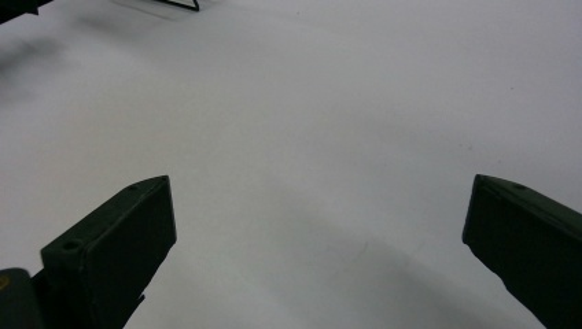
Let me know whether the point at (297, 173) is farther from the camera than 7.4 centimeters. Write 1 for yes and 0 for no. 1
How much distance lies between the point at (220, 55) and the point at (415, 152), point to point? Roughly 19.3 centimeters.
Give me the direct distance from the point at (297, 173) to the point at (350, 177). Roughly 3.0 centimeters.
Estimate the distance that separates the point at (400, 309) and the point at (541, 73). Roughly 17.2 centimeters.
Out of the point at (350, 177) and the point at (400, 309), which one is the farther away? The point at (350, 177).
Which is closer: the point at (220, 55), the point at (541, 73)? The point at (541, 73).
